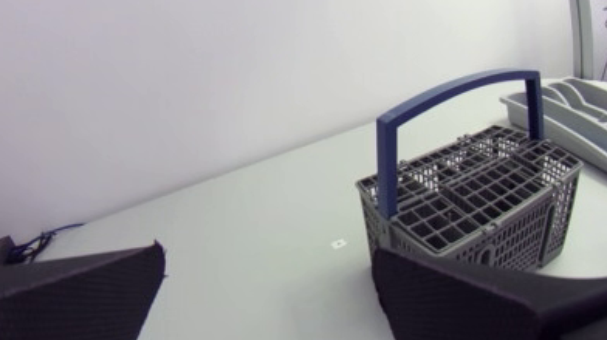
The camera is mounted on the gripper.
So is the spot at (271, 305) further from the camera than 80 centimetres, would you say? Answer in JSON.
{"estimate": false}
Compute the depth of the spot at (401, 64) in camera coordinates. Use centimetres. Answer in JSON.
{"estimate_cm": 85.6}
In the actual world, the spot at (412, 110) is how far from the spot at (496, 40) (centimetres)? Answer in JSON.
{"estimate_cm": 93.4}
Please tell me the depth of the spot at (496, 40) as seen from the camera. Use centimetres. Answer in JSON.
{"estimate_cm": 94.4}
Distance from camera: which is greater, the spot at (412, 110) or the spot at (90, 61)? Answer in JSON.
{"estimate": "spot at (90, 61)"}
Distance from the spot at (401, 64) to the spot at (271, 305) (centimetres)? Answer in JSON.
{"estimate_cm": 69.6}
